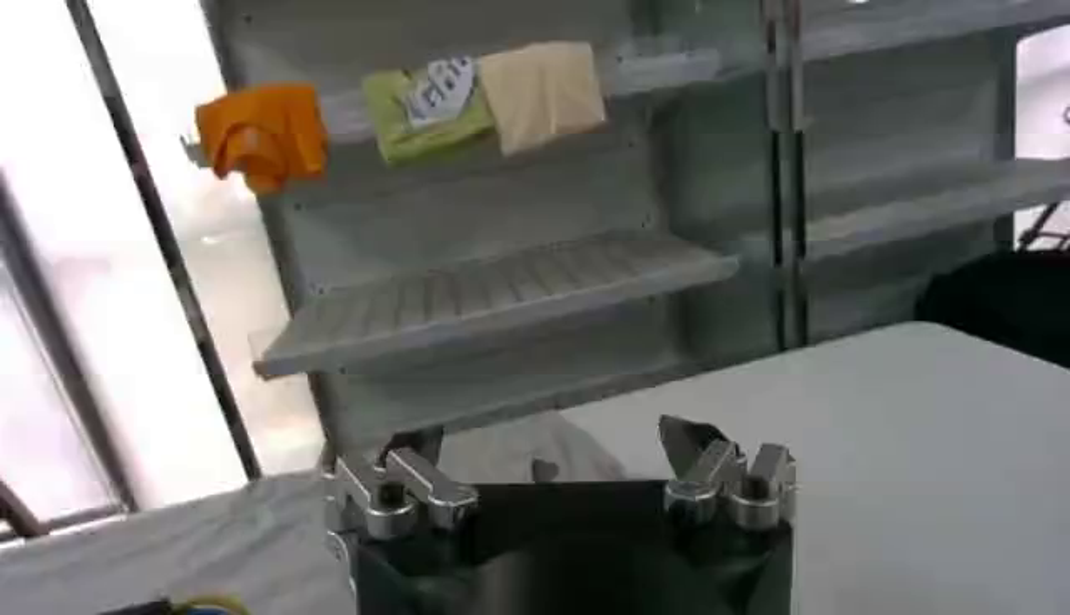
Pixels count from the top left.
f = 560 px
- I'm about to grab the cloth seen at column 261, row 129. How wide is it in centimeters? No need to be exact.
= 18
